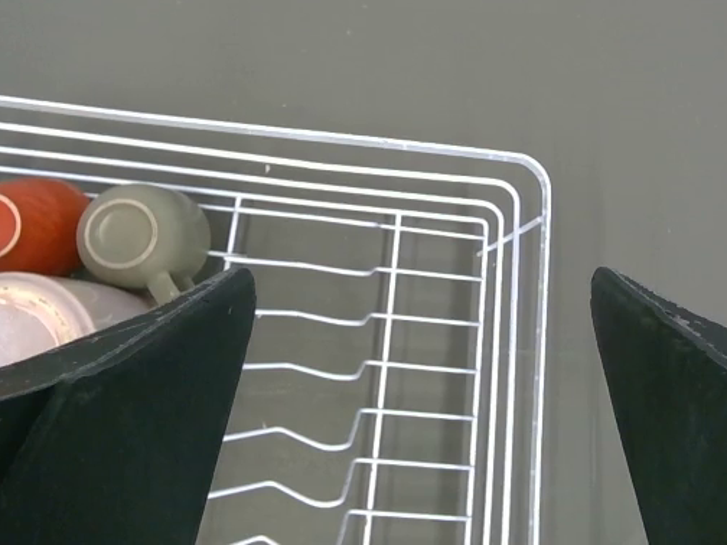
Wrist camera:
Prompt: To reach the rack located at [393, 382], does the cream mug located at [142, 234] need to go left or right, judging by the image?
Response: right

Prompt: Answer right or left: which side of the red-orange cup is the gripper on in the image?
Response: right

Prompt: To get the rack located at [393, 382] onto the cream mug, is the required image direction down or up?
Response: up

Prompt: in the photo, does the red-orange cup have to go down or up to get to the rack located at [393, 382]?
Response: down

